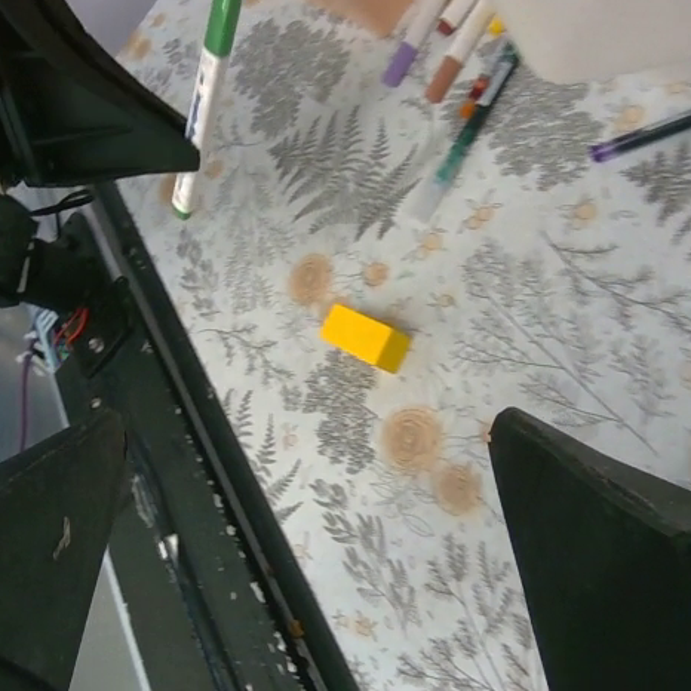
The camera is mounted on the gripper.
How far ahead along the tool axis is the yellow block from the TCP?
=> 173 mm
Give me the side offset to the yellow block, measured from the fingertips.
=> Right 34 mm
